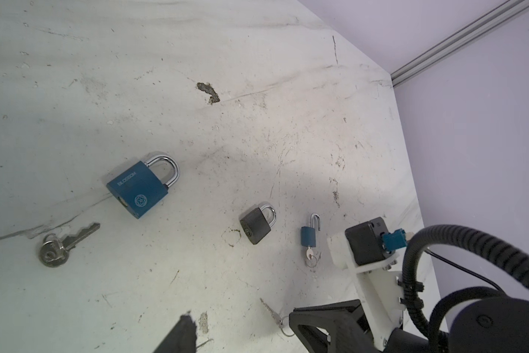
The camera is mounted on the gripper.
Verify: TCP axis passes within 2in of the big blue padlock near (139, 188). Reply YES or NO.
NO
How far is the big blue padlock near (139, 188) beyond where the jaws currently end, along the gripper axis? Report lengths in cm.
14.0cm
